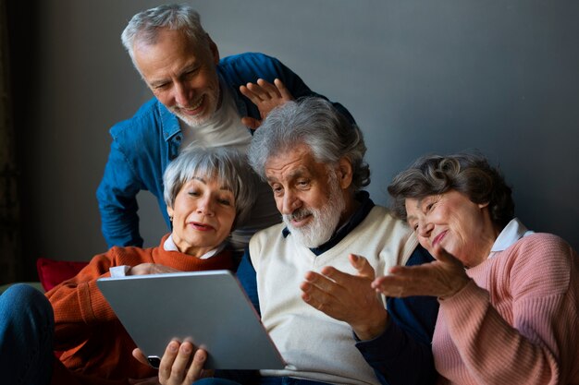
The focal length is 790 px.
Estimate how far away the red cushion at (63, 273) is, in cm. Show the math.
Edge pixels: (42, 287), (87, 262)
Actual span ≈ 17.4 cm
Span in pixels = √((87 − 42)² + (287 − 262)²) = 51 px
Distance from the camera = focal length × actual span / span in pixels = 790 × 17.4 / 51 = 269.5 cm
